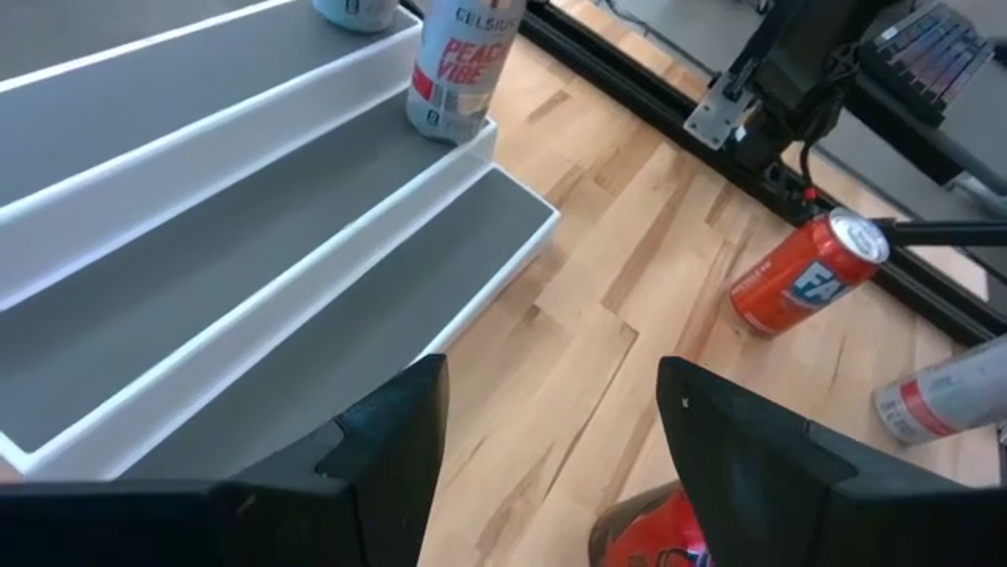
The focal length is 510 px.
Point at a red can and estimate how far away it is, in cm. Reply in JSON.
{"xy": [826, 259], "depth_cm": 39.8}
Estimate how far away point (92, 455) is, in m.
0.224
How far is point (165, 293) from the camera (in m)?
0.254
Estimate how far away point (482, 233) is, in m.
0.388
